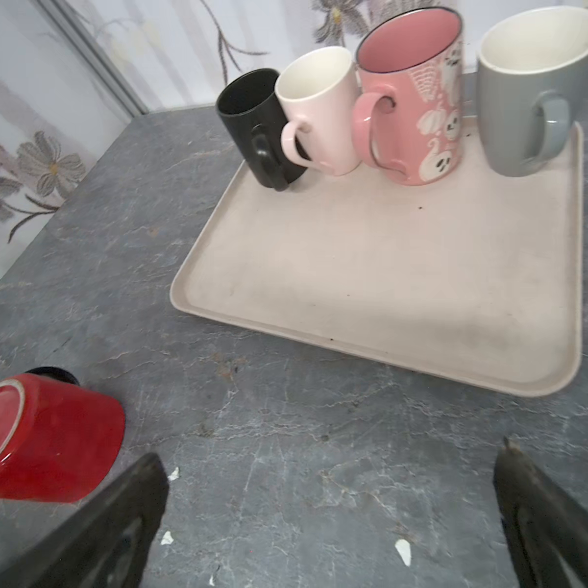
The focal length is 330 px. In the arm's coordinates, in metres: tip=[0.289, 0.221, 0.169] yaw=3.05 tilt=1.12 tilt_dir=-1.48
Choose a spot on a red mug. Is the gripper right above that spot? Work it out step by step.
Red mug: at (33, 437)
Spot straight below the gripper: (409, 507)
Gap right in the image ~ -0.259 m
Gap up in the image ~ 0.043 m
Image right, in the arm's axes = (cos(yaw), sin(yaw)) = (cos(3.05), sin(3.05)) = (-0.996, 0.091)
Image up, in the arm's axes = (-sin(yaw), cos(yaw)) = (-0.091, -0.996)
Move = gap right * image right + gap up * image up = -0.259 * (-0.996, 0.091) + 0.043 * (-0.091, -0.996) = (0.254, -0.066) m
Target = tip + move = (0.289, 0.221) + (0.254, -0.066) = (0.543, 0.155) m
Length of the move = sqrt(0.254**2 + (-0.066)**2) = 0.262 m
Lined up (within 0.02 m)? 0.262 >= 0.02, so no
